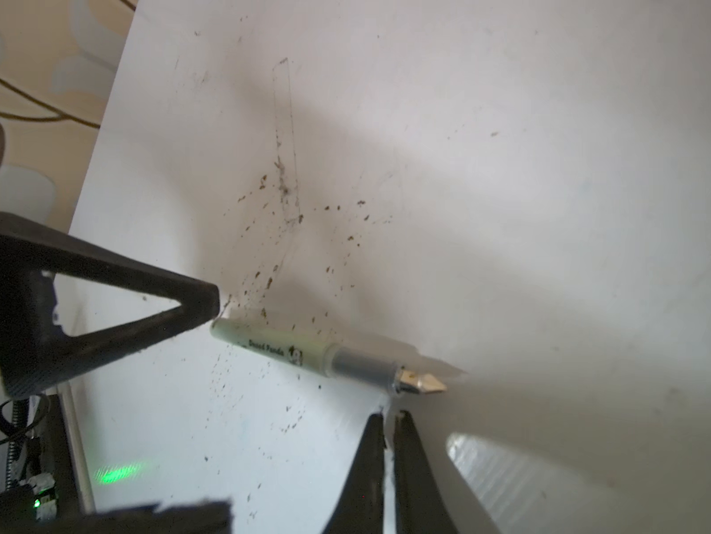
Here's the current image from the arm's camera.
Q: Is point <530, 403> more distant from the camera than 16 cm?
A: Nope.
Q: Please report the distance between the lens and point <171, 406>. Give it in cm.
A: About 18.3 cm.
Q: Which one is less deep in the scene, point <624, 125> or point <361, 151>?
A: Point <624, 125>.
